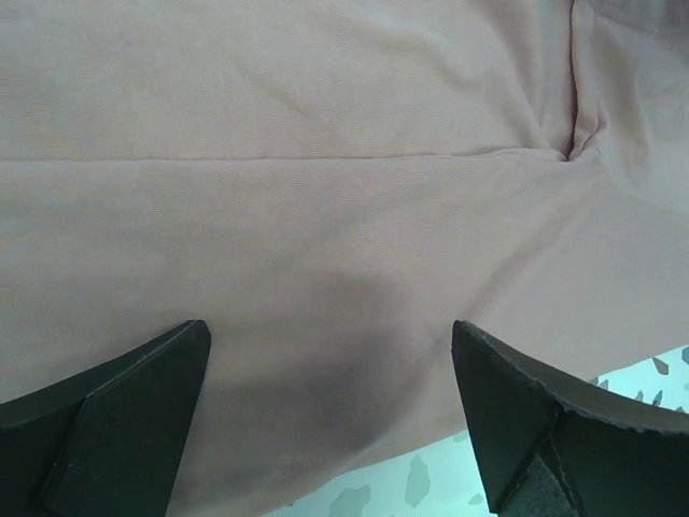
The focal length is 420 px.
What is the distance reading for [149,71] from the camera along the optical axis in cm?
14.7

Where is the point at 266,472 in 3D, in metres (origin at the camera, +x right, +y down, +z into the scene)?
(-0.032, 0.080, 0.159)

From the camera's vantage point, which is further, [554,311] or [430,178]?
[554,311]

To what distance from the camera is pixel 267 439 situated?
0.160 metres

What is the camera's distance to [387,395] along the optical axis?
0.590 ft

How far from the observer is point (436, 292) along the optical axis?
0.190 metres

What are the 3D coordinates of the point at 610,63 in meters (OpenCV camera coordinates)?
(0.151, -0.116, 0.242)

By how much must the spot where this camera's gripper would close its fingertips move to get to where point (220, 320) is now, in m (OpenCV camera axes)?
(-0.040, -0.003, 0.006)

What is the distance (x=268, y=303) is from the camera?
0.529 ft

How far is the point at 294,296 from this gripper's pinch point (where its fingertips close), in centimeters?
2.5

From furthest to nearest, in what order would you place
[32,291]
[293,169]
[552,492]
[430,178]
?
[430,178], [293,169], [32,291], [552,492]

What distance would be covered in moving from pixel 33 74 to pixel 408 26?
147 millimetres

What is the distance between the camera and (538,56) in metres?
0.219

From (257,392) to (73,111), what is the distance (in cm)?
11.7

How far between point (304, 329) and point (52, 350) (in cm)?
8.4

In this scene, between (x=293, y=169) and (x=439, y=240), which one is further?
(x=439, y=240)

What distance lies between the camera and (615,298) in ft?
0.767

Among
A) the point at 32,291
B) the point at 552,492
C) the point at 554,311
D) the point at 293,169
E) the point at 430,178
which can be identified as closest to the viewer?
the point at 552,492

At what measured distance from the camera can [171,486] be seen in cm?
11.7

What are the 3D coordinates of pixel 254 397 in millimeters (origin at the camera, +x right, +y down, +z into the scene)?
(-37, 51, 158)

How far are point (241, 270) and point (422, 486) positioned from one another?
0.408 ft

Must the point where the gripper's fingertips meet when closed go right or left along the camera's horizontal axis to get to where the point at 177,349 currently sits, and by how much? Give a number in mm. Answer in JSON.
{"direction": "left", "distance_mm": 42}

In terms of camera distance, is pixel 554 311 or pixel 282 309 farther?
pixel 554 311

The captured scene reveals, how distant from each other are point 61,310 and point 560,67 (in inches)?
10.12

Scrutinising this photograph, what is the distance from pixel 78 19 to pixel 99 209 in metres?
0.064

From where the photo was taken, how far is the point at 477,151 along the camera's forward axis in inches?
7.94

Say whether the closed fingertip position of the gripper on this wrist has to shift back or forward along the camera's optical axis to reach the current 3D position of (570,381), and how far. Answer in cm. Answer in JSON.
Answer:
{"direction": "back", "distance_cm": 5.8}
